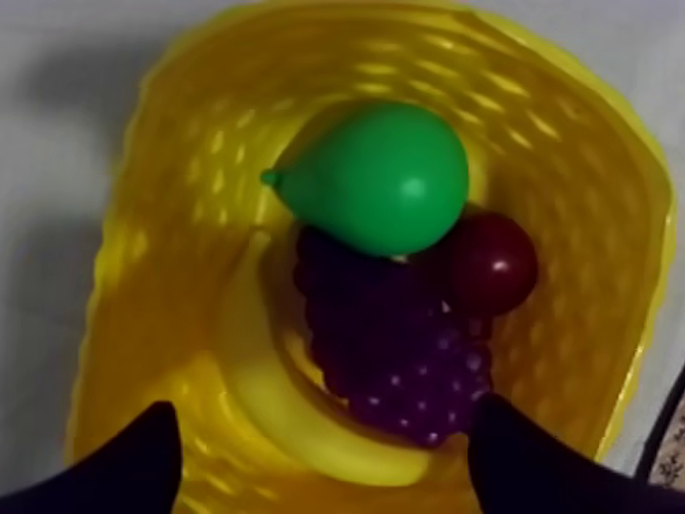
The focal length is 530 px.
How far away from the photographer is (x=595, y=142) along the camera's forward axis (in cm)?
17.1

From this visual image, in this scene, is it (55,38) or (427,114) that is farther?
(55,38)

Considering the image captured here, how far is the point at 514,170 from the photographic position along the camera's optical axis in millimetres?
222

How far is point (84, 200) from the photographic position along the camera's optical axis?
255 millimetres

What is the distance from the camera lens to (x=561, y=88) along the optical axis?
6.42 inches

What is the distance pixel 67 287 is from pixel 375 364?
171 millimetres

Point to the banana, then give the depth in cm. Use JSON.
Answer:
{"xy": [279, 399], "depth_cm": 23.6}

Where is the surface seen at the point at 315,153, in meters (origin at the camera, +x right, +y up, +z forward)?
(-0.011, 0.042, 0.211)

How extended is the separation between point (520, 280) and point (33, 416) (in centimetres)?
27.8

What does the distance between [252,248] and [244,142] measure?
0.166 feet

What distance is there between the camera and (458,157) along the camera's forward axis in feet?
0.683

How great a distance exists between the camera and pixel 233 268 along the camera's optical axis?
9.34 inches

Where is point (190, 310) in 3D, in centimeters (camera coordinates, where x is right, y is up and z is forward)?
(-6.6, -2.4, 22.4)

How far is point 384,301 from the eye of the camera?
0.221 m

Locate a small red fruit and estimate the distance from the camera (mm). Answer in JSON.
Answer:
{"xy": [492, 263], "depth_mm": 220}

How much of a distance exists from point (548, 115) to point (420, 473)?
6.54 inches

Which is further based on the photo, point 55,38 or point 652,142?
point 55,38

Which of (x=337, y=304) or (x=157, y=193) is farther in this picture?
(x=337, y=304)

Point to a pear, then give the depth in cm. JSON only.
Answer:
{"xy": [383, 178], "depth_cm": 19.9}

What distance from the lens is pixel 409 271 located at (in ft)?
0.749
